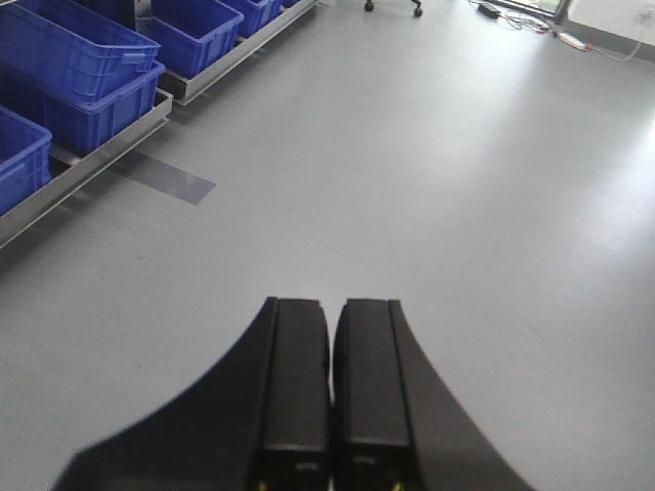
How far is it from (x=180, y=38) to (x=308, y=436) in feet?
6.078

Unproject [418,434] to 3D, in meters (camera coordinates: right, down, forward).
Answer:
(0.017, 0.034, 0.082)

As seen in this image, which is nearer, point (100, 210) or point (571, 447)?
point (571, 447)

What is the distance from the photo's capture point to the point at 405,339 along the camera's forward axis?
10.9 centimetres

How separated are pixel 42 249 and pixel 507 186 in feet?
5.381

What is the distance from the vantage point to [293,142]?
2.001 metres

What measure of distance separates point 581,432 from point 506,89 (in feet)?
6.372

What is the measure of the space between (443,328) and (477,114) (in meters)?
1.380

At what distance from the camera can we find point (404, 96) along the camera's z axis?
8.067ft

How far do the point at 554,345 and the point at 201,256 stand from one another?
3.400ft

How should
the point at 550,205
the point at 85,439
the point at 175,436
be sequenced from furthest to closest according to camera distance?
the point at 550,205
the point at 85,439
the point at 175,436

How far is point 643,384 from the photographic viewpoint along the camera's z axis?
4.508 ft

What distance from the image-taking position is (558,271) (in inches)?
65.62

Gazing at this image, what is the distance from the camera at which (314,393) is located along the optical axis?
9.5cm

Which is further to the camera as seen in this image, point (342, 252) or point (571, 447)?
point (342, 252)

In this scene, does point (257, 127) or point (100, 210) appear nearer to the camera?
point (100, 210)

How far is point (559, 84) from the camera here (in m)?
2.866

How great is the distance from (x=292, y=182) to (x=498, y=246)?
0.744m

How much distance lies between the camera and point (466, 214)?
1.825 metres

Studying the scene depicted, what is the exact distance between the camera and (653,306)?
1.610 meters

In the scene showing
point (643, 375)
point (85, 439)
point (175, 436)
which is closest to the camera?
point (175, 436)

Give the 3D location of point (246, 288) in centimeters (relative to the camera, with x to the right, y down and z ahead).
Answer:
(-19.4, 18.5, 141.2)

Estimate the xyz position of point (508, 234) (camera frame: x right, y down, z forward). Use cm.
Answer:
(67.4, 4.1, 177.3)
